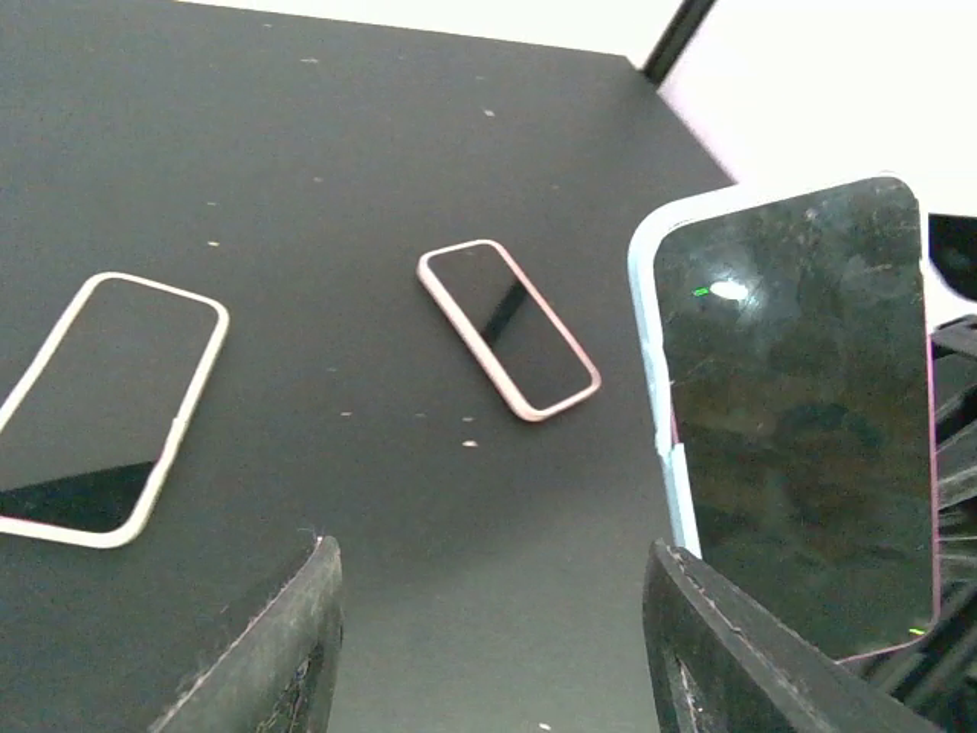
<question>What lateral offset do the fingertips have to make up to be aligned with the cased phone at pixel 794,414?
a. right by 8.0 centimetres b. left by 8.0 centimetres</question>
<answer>a</answer>
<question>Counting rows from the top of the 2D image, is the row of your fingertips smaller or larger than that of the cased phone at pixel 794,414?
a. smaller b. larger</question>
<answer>b</answer>
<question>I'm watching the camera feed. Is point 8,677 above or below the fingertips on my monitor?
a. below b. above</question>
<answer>a</answer>
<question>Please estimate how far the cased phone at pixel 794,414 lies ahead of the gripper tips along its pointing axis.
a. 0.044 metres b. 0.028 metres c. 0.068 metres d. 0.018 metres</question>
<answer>c</answer>
